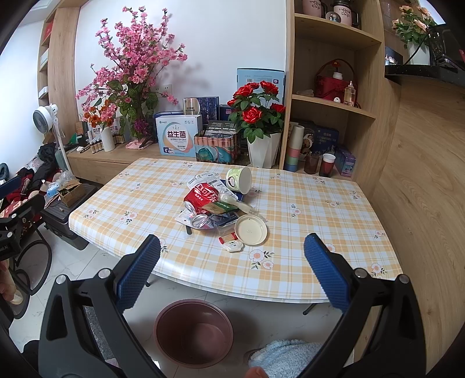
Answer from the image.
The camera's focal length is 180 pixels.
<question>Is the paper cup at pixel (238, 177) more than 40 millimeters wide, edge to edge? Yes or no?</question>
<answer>Yes</answer>
